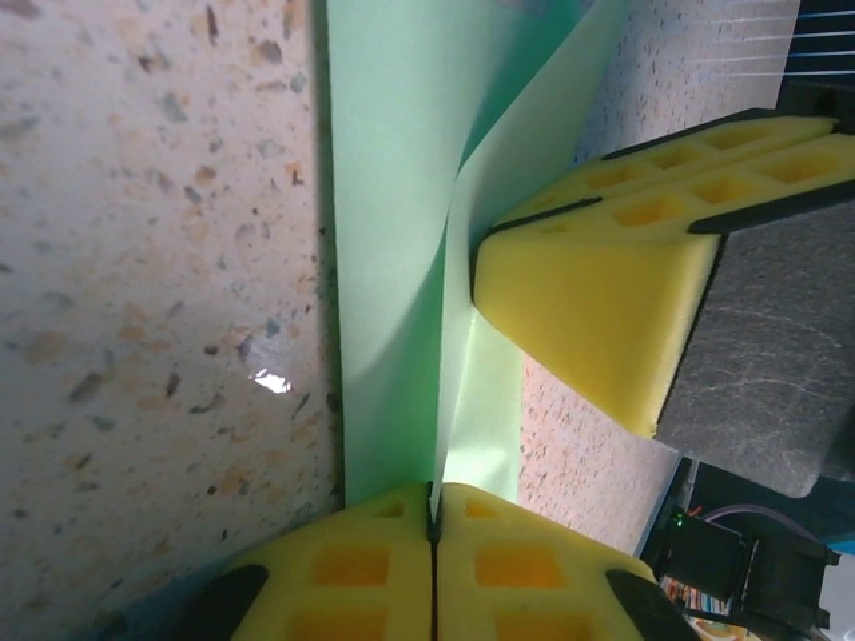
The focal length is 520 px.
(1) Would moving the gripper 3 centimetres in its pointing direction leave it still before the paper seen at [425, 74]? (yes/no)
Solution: no
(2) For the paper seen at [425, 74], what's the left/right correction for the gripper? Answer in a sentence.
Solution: For the fingers to line up with the paper seen at [425, 74], the hand should shift 0.2 centimetres to the left.
